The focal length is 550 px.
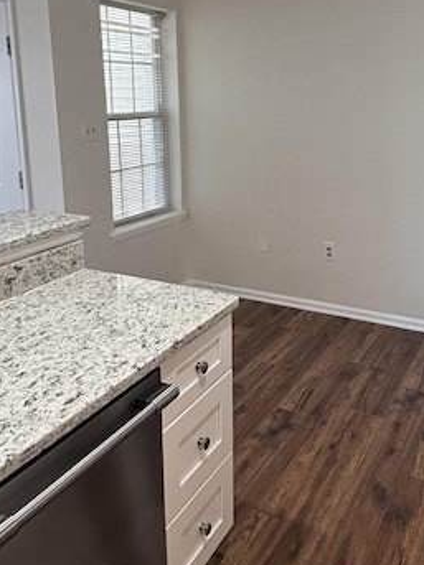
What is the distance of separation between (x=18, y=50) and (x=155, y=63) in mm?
1246

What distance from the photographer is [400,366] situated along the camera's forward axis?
3192 millimetres

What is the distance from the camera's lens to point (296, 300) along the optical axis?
4069mm

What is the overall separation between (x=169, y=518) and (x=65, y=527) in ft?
1.48

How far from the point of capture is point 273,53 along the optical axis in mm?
3580

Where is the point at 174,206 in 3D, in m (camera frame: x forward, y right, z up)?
(4.33, -0.30, 0.65)

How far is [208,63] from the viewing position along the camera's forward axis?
12.7ft

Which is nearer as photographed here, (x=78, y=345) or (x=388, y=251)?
(x=78, y=345)

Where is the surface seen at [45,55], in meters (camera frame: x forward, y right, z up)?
(2.86, -0.91, 1.27)

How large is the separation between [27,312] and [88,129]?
6.12 ft

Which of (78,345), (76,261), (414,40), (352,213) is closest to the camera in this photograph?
(78,345)

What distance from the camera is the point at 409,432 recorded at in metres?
2.62

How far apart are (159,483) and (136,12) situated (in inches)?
129

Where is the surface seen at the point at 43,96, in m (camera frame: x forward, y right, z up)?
(2.96, -0.94, 1.07)

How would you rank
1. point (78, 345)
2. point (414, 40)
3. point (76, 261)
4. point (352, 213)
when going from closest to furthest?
point (78, 345) < point (76, 261) < point (414, 40) < point (352, 213)

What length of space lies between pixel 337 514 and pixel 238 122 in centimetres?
268

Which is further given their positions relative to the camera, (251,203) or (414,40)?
(251,203)

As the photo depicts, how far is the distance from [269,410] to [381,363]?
838 millimetres

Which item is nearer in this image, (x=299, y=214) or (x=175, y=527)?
(x=175, y=527)

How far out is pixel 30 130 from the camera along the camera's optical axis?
3.09m

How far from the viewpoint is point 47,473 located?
109cm

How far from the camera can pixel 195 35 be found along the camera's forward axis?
3839 millimetres

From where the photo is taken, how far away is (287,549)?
6.60 ft
